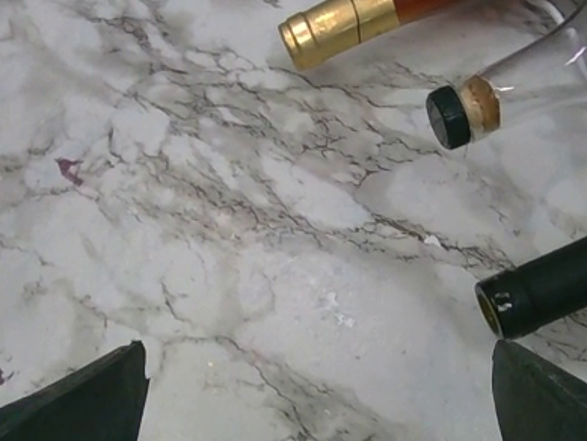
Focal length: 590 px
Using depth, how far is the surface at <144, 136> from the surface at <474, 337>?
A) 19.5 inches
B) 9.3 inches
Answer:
B
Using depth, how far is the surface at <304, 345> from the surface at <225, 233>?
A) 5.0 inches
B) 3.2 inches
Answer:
B
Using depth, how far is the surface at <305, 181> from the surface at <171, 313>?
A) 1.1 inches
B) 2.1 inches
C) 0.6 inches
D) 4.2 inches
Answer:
D
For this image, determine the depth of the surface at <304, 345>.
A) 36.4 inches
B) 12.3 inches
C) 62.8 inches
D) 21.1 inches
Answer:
B
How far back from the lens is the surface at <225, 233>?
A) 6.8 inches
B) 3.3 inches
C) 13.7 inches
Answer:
C
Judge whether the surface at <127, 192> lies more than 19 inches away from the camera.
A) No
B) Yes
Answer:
A
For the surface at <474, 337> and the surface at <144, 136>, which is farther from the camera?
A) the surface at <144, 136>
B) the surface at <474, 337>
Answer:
A
